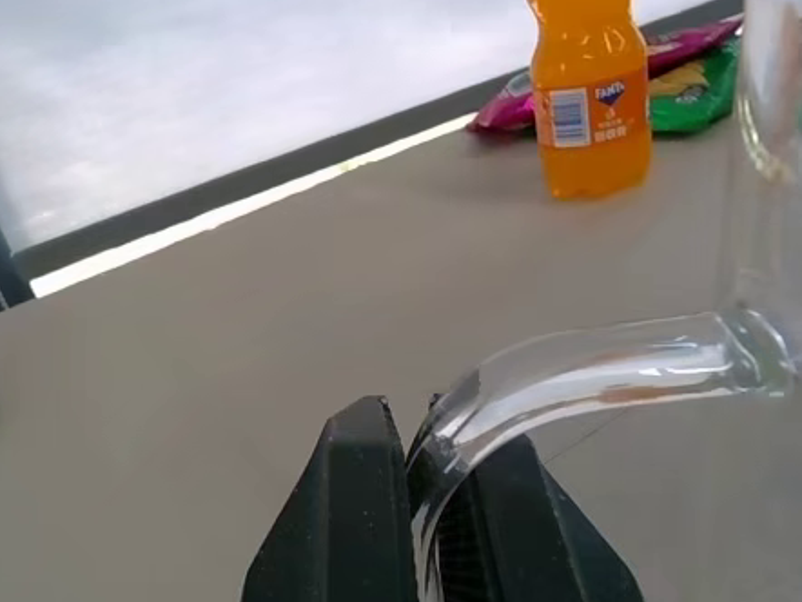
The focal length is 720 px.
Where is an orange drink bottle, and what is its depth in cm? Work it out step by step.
Location: (590, 64)
Opposite edges: (533, 66), (645, 59)
Span in the image = √((645 - 533)² + (66 - 59)²) = 112 px
Actual span ≈ 5.8 cm
Depth = focal length · actual span / span in the image = 720 · 5.8 / 112 = 37.3 cm
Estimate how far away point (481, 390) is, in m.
0.083
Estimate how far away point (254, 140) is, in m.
0.717
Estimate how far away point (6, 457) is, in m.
0.316
